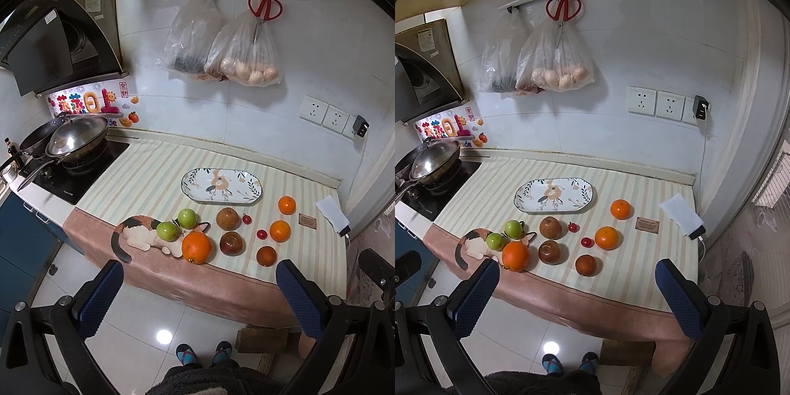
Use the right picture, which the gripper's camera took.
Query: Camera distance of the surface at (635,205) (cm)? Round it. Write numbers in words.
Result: sixty-three centimetres
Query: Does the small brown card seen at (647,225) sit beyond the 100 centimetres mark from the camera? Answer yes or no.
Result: no
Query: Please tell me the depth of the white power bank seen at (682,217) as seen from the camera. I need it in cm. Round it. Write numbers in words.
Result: fifty-seven centimetres
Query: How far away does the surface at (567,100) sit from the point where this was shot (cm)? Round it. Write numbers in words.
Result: sixty centimetres
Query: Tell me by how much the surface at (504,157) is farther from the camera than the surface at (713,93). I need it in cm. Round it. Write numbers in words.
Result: forty-five centimetres
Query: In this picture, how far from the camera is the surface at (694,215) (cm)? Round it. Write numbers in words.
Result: fifty-seven centimetres
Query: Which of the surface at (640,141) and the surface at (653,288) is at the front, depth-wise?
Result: the surface at (653,288)
